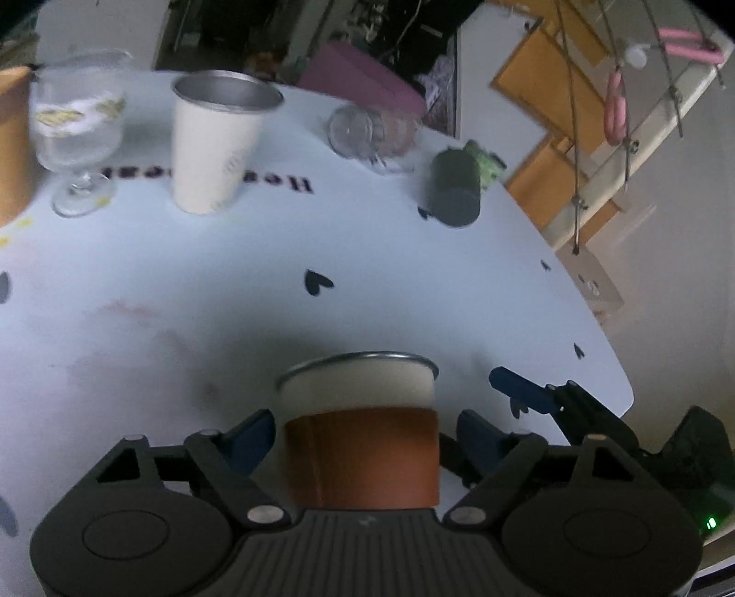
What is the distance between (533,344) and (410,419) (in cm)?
27.5

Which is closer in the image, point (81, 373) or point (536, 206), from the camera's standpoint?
point (81, 373)

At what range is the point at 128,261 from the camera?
0.187 m

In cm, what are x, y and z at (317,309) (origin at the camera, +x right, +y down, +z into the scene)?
(-3.5, -1.8, 24.0)

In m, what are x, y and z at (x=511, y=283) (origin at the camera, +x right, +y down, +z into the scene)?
(0.182, -0.066, 0.405)

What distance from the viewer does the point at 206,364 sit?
0.180 metres

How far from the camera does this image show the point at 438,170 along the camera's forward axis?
400 millimetres

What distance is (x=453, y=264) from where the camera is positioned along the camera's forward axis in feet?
1.179

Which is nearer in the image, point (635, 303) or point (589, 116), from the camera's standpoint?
point (589, 116)

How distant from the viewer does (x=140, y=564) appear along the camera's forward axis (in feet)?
0.123

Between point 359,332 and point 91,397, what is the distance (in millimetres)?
182

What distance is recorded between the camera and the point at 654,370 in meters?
0.804

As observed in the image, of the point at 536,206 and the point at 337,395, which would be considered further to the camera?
the point at 536,206

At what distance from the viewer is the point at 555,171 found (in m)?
0.603

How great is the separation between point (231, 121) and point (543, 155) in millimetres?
640

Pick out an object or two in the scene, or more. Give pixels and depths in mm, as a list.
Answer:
- cup (361, 432): 127 mm
- table (414, 285): 306 mm

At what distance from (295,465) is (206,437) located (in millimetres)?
47

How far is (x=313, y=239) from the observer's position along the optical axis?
279 millimetres
